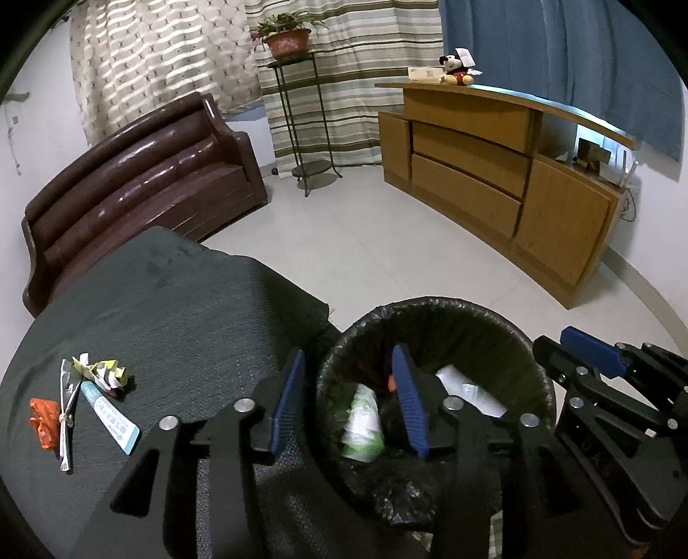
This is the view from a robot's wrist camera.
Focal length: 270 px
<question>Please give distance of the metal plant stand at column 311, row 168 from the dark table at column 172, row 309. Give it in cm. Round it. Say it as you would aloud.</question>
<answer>one hundred sixty-eight centimetres</answer>
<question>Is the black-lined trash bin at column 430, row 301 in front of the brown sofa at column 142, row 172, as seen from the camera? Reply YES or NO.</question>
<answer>YES</answer>
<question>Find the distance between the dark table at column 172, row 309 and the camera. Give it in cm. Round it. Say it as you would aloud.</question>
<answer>nineteen centimetres</answer>
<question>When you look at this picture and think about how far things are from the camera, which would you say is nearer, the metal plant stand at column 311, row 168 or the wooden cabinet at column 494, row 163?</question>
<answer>the wooden cabinet</answer>
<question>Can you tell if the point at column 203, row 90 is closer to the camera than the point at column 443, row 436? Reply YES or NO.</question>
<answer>NO</answer>
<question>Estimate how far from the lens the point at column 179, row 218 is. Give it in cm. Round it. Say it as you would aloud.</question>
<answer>one hundred twenty-nine centimetres</answer>
